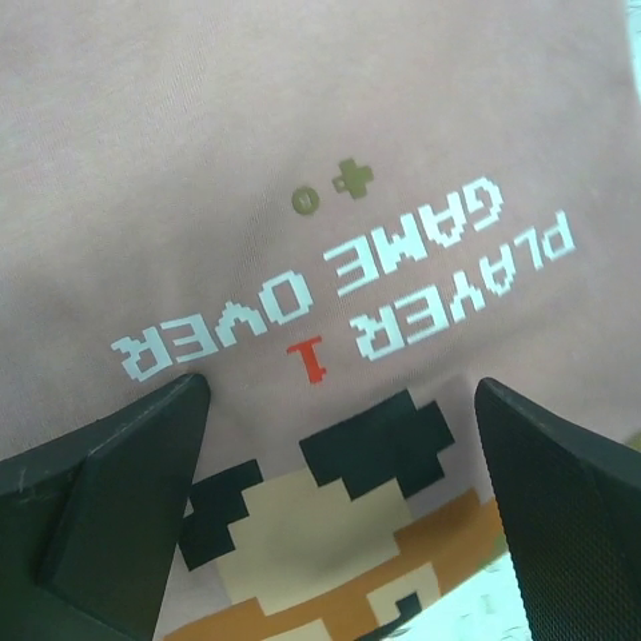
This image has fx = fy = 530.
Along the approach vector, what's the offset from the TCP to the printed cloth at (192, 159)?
About 0.048 m, forward only.

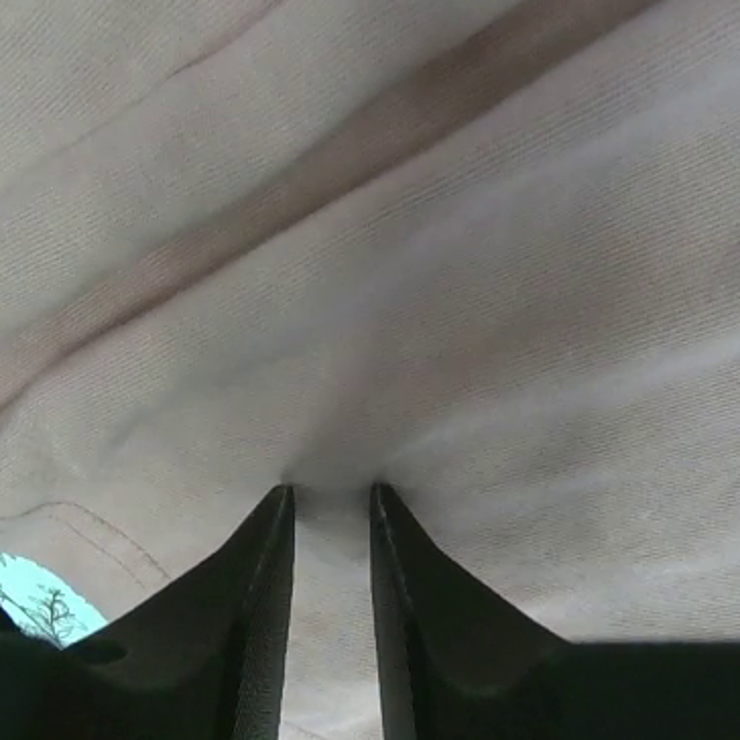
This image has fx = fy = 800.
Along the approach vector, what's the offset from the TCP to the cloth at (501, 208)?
About 0.011 m, forward only.

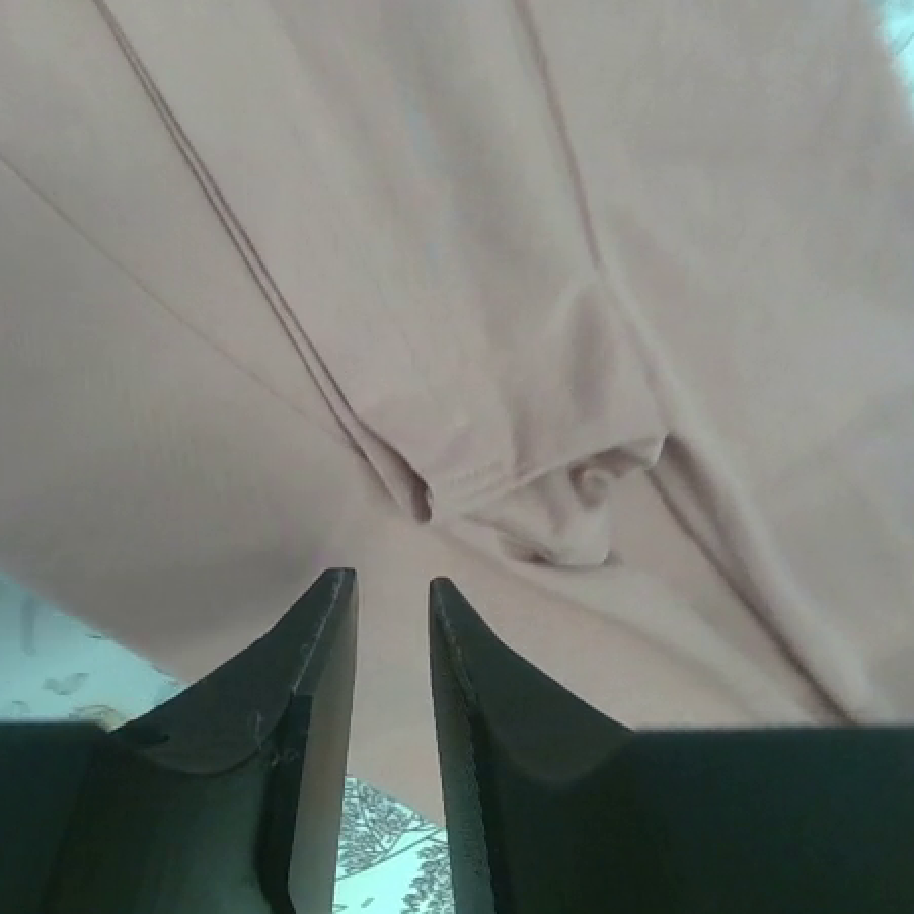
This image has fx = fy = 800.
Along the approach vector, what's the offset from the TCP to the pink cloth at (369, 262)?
About 0.071 m, forward only.

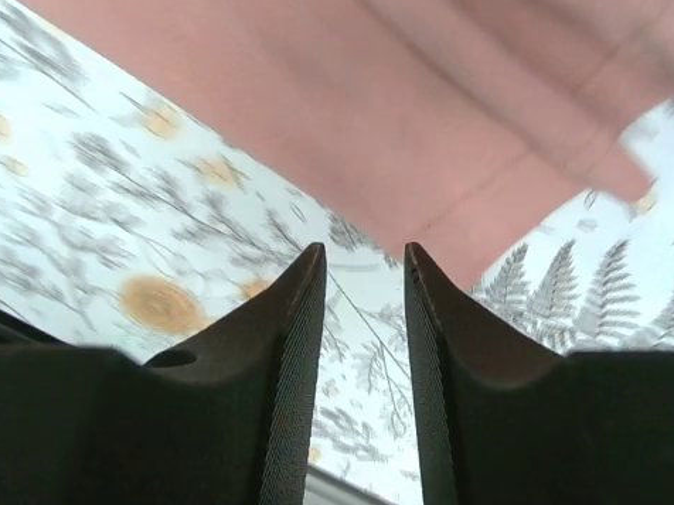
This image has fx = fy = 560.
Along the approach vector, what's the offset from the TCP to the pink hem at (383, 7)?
About 0.070 m, forward only.

